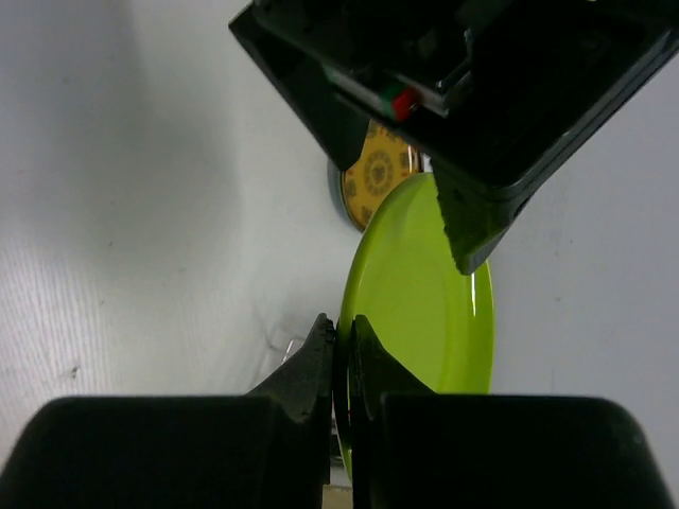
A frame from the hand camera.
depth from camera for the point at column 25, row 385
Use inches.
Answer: Approximately 11.0 in.
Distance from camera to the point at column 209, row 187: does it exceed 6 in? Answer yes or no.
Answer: yes
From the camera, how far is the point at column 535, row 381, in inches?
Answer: Roughly 28.1 in from the viewpoint.
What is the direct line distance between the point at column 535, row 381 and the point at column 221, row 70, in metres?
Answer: Approximately 0.676 m.
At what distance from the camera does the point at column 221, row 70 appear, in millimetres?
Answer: It's roughly 343 mm from the lens.
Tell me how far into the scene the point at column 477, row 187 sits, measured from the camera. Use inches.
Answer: Looks like 3.4 in.
